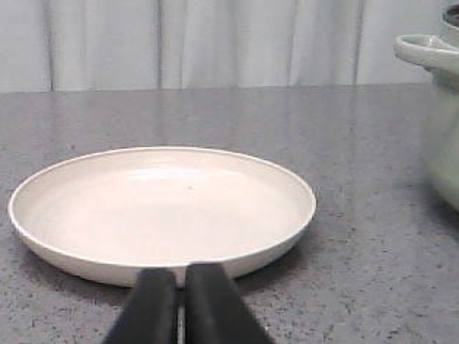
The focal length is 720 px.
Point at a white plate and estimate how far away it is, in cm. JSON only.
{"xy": [104, 215], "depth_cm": 48.1}
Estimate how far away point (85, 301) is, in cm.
39.4
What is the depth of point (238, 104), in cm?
79.9
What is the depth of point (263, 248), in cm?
39.1
